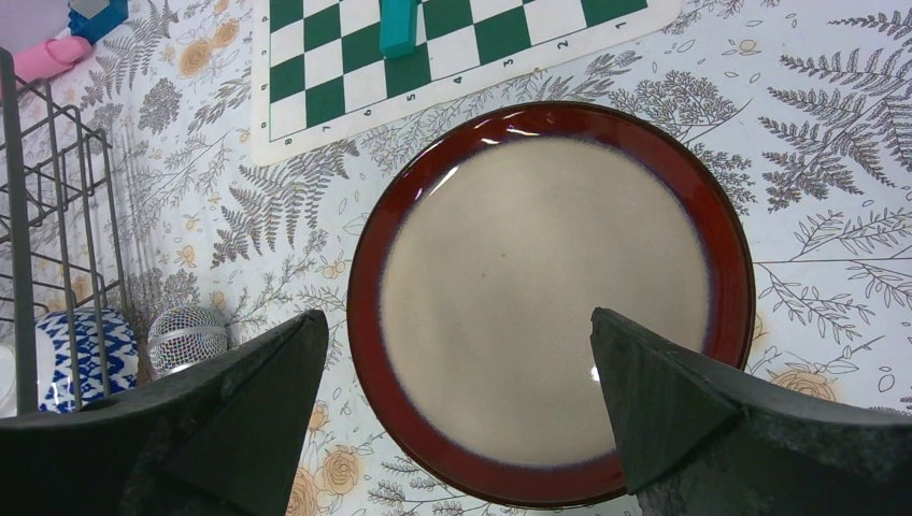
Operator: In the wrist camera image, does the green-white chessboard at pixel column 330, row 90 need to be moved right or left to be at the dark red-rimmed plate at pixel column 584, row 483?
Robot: right
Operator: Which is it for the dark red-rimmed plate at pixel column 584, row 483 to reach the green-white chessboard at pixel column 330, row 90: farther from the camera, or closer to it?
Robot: farther
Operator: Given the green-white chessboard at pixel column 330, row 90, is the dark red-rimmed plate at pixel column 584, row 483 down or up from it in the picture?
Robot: down
